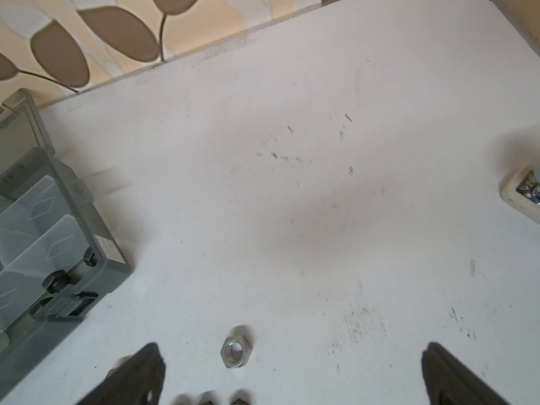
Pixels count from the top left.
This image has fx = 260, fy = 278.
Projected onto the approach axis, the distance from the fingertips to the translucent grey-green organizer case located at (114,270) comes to 14.9 centimetres.
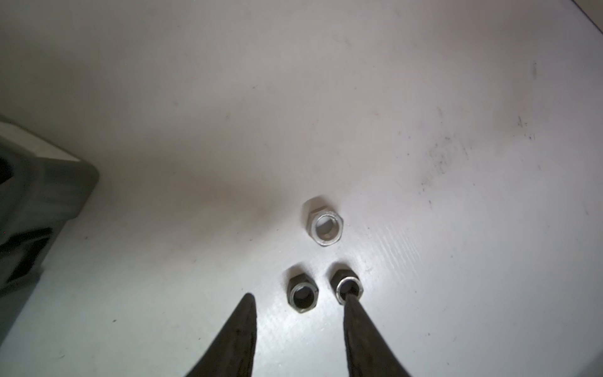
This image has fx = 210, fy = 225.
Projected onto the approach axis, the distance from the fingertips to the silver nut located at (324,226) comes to 6.3 centimetres.
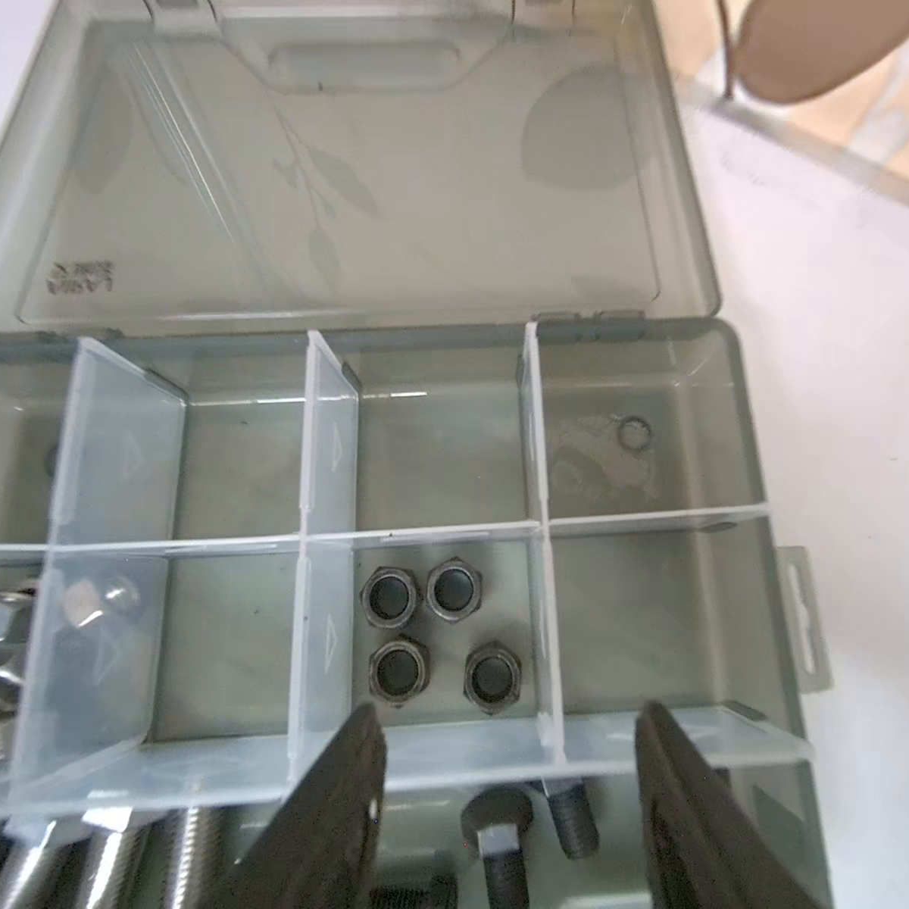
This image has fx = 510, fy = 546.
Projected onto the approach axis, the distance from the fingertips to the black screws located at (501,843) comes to 3.2 centimetres.
